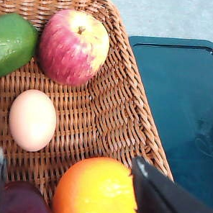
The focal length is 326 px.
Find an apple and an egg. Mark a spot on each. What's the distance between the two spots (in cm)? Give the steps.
Apple: at (74, 47), depth ≈ 31.0 cm
Egg: at (33, 119), depth ≈ 29.2 cm
Difference in the image plane ≈ 7.7 cm
Depth difference = 31.0 - 29.2 = 1.8 cm
Distance = √(difference in the image plane² + depth difference²) = √(7.7² + 1.8²) = 7.9 cm
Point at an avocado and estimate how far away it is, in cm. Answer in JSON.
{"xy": [0, 45], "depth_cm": 30.1}
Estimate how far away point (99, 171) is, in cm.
26.7
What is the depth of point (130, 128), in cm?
32.3
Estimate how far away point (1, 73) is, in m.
0.316
